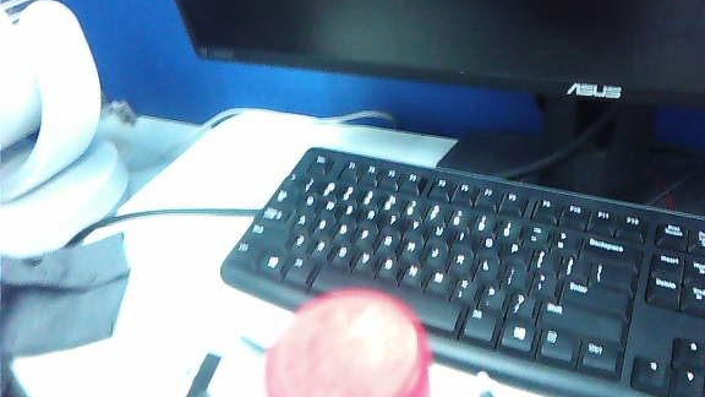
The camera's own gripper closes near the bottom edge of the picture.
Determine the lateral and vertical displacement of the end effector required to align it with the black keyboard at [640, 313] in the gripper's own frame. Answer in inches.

6.0 inches to the right and 6.6 inches down.

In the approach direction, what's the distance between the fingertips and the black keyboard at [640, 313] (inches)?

Around 7.5 inches.

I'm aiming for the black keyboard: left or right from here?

Right.

